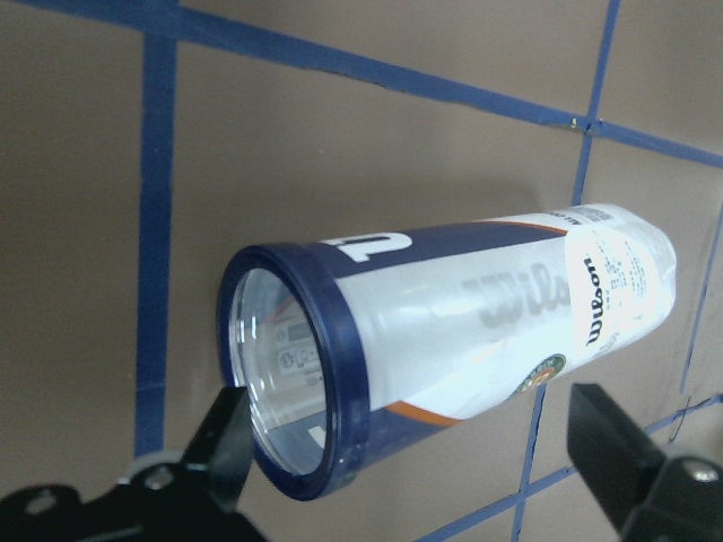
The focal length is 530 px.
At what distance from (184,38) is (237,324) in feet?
0.31

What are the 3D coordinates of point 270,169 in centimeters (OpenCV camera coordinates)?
(-3.6, -3.6, 19.1)

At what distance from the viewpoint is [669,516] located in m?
0.08

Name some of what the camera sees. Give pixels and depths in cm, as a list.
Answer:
- can [475, 328]: 16.5 cm

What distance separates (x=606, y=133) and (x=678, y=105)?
0.10 m

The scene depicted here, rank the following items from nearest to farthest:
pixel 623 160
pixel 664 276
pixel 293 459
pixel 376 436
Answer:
1. pixel 376 436
2. pixel 293 459
3. pixel 664 276
4. pixel 623 160

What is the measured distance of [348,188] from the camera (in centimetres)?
21.4

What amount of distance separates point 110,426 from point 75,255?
0.06m

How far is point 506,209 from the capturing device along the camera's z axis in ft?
0.92

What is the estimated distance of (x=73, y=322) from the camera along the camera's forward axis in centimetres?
16.2

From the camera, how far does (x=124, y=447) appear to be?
181mm

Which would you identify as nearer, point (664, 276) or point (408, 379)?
point (408, 379)

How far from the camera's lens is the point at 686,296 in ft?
1.49

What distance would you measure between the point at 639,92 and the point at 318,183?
0.809 feet

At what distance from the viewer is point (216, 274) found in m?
0.19

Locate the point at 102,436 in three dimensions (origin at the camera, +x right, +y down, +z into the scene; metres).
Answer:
(-0.089, 0.056, 0.175)

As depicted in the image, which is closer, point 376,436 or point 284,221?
point 376,436

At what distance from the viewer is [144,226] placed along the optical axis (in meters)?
0.17
